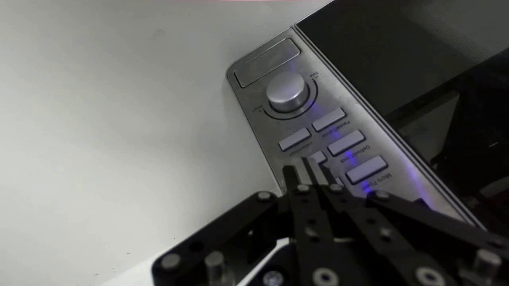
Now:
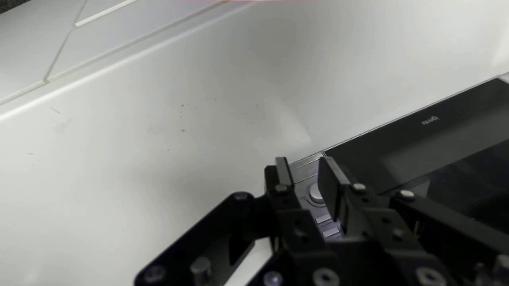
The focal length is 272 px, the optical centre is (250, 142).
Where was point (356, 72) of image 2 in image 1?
out of view
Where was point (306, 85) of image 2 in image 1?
out of view
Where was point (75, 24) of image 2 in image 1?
out of view
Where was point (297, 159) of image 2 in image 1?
[250, 49]
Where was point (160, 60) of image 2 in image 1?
out of view
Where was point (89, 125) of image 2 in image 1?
out of view
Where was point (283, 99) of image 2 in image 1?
out of view
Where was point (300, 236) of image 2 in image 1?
on the gripper
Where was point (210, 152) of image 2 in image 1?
[61, 41]
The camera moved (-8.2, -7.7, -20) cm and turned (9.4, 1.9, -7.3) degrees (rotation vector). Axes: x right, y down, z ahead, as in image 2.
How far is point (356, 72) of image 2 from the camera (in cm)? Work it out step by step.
In image 1: out of view, so can't triangulate
Depth by eye ≈ 38.8 cm
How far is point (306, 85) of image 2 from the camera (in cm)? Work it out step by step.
In image 1: out of view, so can't triangulate
Depth by eye ≈ 37.9 cm
